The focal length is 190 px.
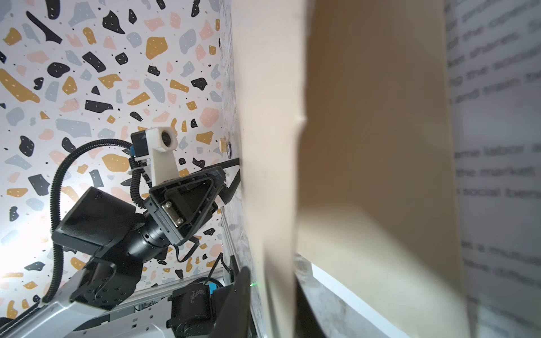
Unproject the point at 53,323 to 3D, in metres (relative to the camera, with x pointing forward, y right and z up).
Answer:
(0.261, -0.295, -0.201)

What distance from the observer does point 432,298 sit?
7.9 cm

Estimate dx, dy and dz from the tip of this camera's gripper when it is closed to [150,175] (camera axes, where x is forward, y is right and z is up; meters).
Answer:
(0.168, -0.160, 0.041)

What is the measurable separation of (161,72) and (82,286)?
0.475 meters

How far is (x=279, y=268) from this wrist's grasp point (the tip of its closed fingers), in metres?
0.032

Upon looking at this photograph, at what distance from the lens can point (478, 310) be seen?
6.6 centimetres

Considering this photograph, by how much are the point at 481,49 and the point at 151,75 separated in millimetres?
625

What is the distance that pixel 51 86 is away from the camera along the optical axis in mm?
456

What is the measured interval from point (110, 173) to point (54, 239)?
38.9 cm

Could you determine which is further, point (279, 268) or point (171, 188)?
point (171, 188)

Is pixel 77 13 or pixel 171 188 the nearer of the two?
pixel 171 188

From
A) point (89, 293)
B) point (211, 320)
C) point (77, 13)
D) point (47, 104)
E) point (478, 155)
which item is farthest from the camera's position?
point (47, 104)

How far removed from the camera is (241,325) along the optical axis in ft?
0.199

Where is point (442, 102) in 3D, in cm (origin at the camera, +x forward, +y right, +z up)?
(6.9, 6.4, 2.2)

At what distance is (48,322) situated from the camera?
259 millimetres

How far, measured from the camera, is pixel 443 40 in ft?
0.222

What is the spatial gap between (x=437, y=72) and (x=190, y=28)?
0.603 m

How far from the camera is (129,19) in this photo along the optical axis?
0.462 m

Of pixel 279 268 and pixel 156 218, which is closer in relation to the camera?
pixel 279 268

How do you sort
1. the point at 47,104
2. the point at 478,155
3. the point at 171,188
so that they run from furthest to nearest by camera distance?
the point at 47,104 → the point at 171,188 → the point at 478,155

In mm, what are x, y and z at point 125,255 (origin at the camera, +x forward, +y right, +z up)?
(268, -200, -116)

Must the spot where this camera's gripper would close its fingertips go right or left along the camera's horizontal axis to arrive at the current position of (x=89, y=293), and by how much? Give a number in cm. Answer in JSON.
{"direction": "left", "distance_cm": 24.2}

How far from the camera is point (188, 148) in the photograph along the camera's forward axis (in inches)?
24.01

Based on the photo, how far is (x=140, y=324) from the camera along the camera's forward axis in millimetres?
360

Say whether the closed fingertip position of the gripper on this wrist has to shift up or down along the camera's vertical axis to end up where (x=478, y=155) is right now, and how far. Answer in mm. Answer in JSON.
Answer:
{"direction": "up", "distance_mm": 54}

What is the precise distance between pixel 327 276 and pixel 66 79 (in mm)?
679

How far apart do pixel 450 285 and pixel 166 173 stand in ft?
0.897
